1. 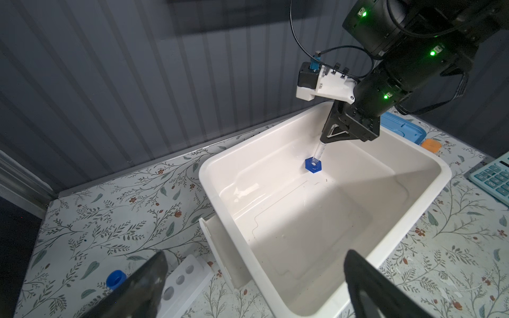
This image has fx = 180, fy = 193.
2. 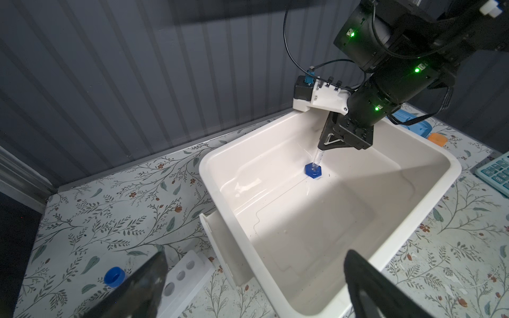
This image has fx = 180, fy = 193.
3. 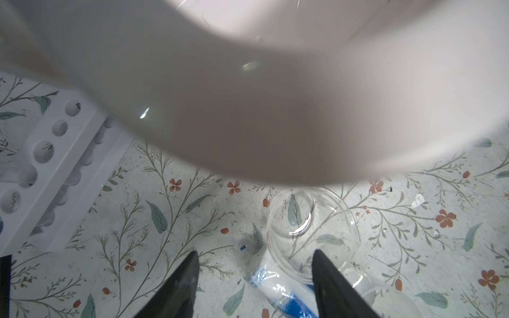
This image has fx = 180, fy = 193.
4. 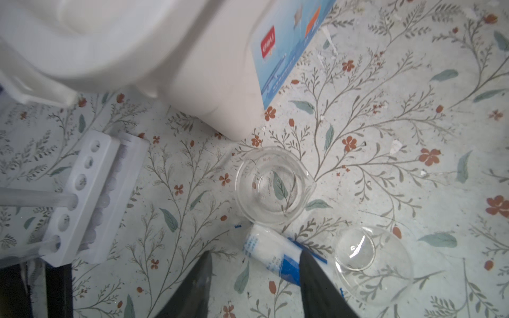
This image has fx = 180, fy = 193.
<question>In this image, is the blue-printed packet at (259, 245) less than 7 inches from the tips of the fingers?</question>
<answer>Yes</answer>
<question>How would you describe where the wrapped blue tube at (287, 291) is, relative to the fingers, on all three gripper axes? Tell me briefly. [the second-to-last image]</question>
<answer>Estimate: 1.1 inches right, 2.8 inches down and 1.0 inches forward.</answer>
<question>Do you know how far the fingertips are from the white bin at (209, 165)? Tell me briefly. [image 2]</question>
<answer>7.5 inches in a straight line.</answer>
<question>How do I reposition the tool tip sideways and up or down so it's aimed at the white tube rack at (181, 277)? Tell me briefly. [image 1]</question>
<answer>Just 4.6 inches left and 8.1 inches down.</answer>
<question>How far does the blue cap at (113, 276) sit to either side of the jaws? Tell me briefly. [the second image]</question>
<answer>That's 5.6 inches left.</answer>
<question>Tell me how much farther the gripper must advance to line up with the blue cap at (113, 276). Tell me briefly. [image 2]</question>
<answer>Estimated 2.1 inches.</answer>
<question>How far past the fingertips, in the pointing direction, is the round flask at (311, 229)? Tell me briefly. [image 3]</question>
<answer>2.8 inches forward.</answer>
